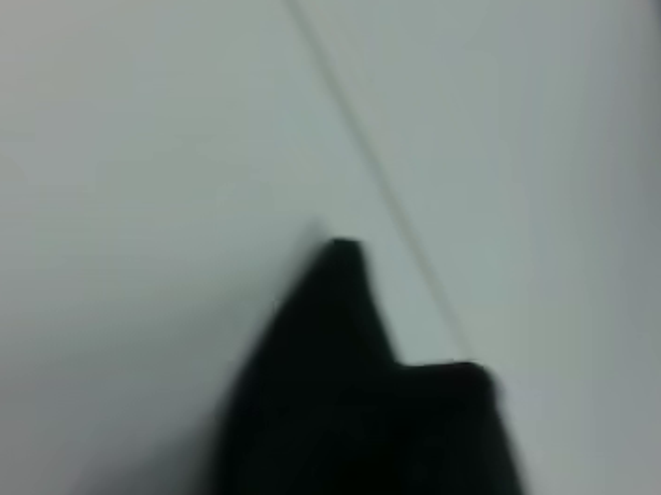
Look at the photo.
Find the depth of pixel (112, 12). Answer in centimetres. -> 27.7 centimetres
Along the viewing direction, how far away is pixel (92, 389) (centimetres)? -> 23.8 centimetres
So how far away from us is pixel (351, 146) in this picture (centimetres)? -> 38.0 centimetres
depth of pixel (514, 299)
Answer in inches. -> 19.4 inches
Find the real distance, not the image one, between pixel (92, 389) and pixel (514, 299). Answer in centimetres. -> 28.5 centimetres
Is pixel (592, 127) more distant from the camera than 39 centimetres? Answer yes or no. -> yes
